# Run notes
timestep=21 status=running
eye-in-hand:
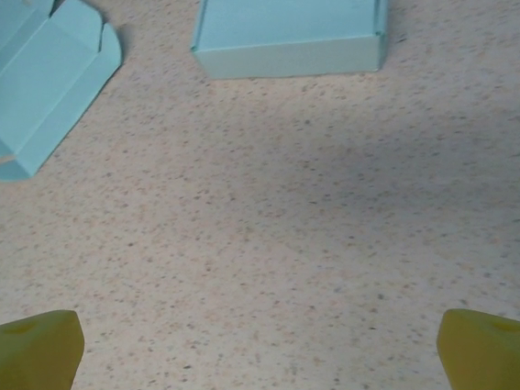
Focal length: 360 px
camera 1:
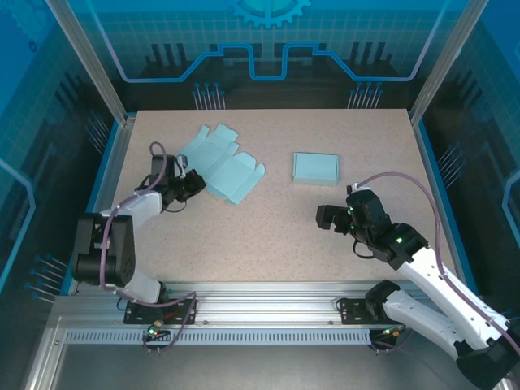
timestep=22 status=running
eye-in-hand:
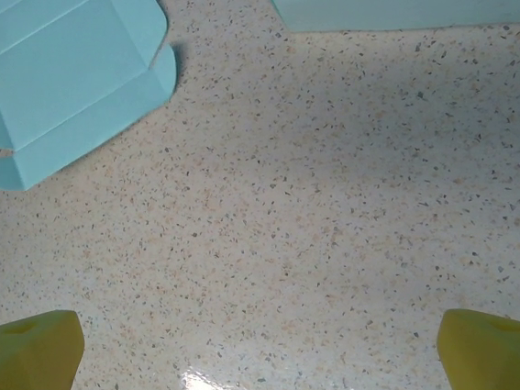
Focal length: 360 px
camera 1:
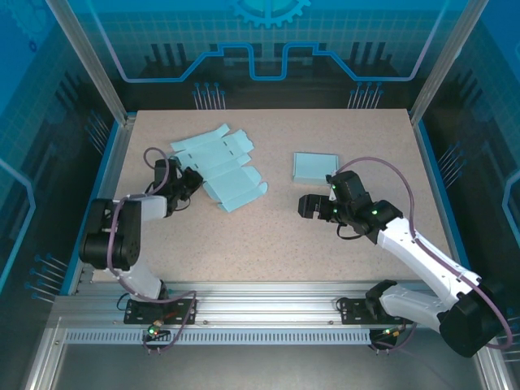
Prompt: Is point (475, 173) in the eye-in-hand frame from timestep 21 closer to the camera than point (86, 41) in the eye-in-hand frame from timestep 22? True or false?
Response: true

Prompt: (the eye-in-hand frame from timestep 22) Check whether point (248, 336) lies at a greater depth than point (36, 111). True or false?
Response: false

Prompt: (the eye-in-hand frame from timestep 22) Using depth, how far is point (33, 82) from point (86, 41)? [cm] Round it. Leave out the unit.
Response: 6

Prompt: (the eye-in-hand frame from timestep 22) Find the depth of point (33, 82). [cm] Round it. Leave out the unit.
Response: 32

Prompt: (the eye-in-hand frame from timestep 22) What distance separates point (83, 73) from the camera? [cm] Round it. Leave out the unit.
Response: 32

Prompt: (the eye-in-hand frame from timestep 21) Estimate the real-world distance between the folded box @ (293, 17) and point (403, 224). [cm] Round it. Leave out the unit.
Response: 18

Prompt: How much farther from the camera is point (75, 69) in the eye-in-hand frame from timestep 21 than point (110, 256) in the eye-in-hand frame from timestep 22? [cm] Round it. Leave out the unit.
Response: 9

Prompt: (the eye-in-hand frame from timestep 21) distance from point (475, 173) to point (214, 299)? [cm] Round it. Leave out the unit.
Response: 21

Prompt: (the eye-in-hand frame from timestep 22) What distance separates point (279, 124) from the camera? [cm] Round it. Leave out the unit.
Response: 26

